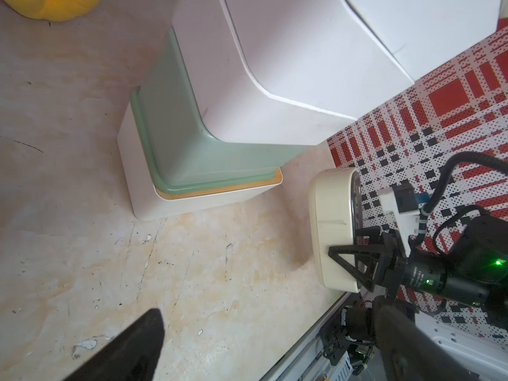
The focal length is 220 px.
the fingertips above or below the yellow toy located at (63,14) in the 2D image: Below.
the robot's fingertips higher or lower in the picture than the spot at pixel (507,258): Lower.
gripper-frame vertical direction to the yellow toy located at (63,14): Up.
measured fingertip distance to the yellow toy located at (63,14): 424 mm.
